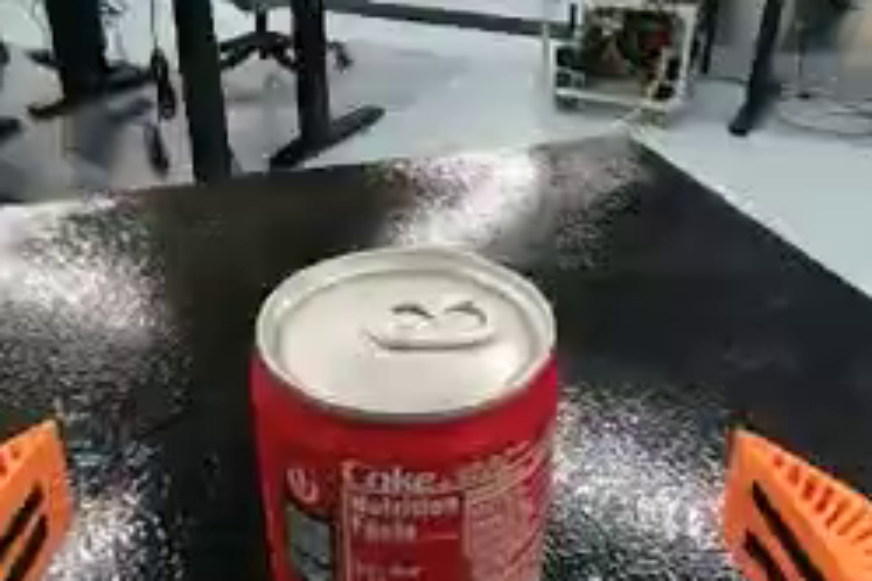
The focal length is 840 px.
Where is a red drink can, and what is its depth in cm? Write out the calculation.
Pixel: (404, 362)
Edges: (267, 514), (544, 514)
Span in the image = 544 - 267 = 277 px
Actual span: about 5.0 cm
Distance from the camera = focal length * actual span / span in the image = 840 * 5.0 / 277 = 15.2 cm
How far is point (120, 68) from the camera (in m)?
3.475
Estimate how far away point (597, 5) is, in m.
2.915
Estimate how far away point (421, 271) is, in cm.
16.4
